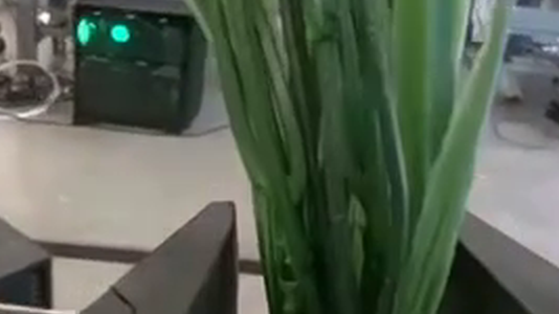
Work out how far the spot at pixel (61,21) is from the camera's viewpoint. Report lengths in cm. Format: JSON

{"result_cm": 286.3}

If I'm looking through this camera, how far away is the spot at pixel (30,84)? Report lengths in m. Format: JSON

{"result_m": 2.909}

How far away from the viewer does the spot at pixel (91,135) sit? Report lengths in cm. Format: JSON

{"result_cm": 266.3}

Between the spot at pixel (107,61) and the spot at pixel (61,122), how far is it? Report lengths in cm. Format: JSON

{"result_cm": 31.0}

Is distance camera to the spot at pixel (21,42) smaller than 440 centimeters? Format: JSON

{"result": true}

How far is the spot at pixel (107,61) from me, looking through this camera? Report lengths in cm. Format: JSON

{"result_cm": 268.4}

